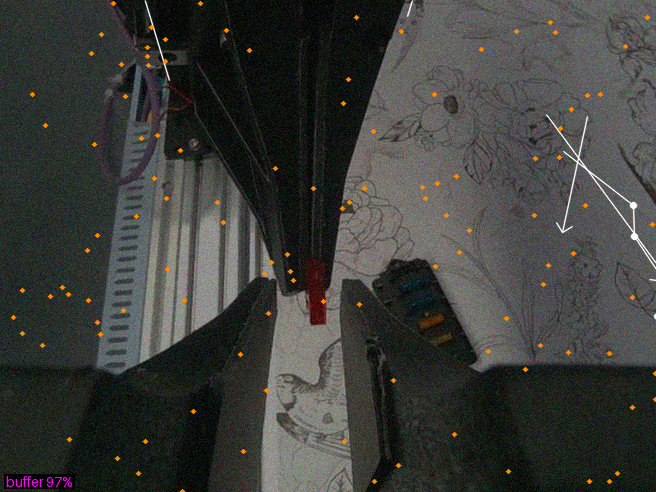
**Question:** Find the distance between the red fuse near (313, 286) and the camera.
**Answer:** ~14.7 centimeters

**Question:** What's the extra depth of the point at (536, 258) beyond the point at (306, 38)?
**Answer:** ~29.7 centimeters

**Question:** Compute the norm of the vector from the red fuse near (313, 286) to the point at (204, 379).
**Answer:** ~7.8 centimeters

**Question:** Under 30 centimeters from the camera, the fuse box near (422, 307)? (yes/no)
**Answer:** No

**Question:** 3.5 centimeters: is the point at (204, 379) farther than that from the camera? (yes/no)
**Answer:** Yes

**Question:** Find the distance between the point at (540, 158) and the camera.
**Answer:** ~45.0 centimeters

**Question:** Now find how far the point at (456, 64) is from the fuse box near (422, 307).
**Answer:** ~27.3 centimeters

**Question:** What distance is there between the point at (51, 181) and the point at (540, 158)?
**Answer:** ~49.7 centimeters

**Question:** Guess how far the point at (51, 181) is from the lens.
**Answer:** ~49.4 centimeters

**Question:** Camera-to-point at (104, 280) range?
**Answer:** ~44.7 centimeters

